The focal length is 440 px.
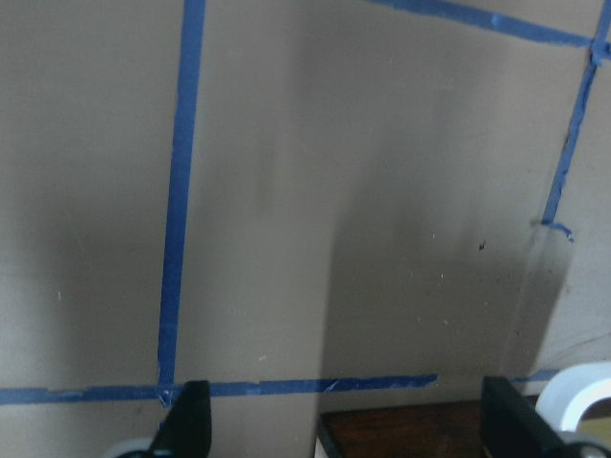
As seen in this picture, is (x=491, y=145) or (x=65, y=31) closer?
(x=65, y=31)

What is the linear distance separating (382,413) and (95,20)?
0.294 m

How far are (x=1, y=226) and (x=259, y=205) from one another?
128mm

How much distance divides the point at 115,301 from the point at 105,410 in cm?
7.1

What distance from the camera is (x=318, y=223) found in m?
0.262

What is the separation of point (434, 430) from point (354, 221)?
164 millimetres

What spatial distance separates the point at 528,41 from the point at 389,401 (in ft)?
0.828

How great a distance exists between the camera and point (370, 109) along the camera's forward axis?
0.819 feet

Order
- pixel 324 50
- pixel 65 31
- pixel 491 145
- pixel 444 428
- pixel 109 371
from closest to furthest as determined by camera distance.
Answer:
pixel 65 31 < pixel 324 50 < pixel 109 371 < pixel 491 145 < pixel 444 428

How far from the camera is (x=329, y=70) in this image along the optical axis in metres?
0.237

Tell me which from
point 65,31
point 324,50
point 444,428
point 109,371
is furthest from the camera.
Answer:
point 444,428

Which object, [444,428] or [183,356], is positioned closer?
[183,356]

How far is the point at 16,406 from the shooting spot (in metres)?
0.248

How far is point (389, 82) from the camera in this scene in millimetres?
248

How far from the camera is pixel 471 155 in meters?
0.275

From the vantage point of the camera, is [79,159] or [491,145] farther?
[491,145]

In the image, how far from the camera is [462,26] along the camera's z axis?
249 mm

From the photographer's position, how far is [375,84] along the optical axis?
0.246 metres

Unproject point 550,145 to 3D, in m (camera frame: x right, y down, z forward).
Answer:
(0.160, -0.055, 0.288)

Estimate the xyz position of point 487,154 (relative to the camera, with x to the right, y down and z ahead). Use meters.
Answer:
(0.114, -0.047, 0.278)

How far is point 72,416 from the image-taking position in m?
0.258

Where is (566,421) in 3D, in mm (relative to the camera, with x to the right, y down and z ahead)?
(88, 65, 148)

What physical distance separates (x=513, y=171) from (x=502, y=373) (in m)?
0.158
